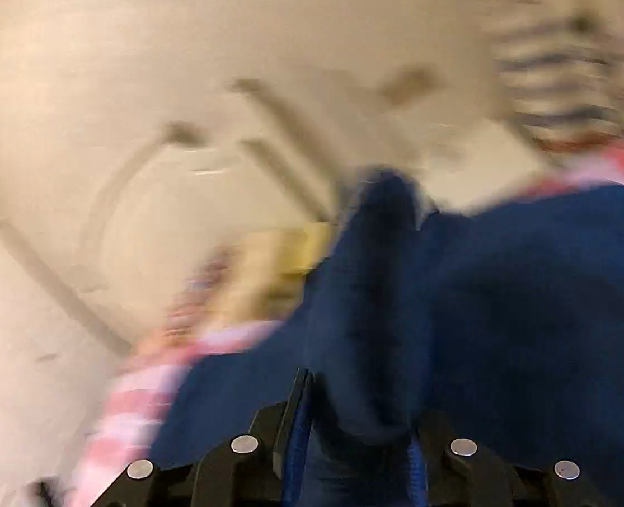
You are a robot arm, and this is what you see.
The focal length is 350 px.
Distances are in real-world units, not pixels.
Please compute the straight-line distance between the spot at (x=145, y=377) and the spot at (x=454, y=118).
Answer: The spot at (x=454, y=118) lies at a distance from the spot at (x=145, y=377) of about 100.6 cm.
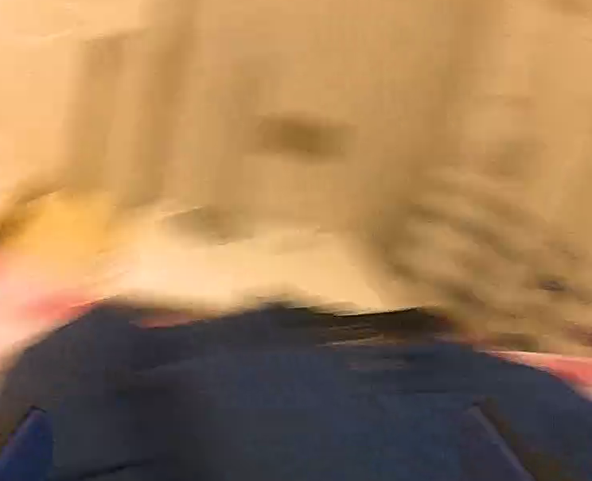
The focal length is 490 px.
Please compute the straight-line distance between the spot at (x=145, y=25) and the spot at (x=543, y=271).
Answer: The spot at (x=543, y=271) lies at a distance from the spot at (x=145, y=25) of about 86.9 cm.
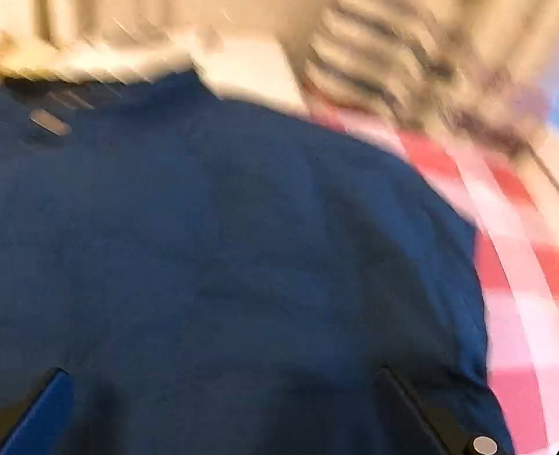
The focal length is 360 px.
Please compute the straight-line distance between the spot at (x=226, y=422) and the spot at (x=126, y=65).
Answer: The spot at (x=126, y=65) lies at a distance from the spot at (x=226, y=422) of about 75.3 cm.
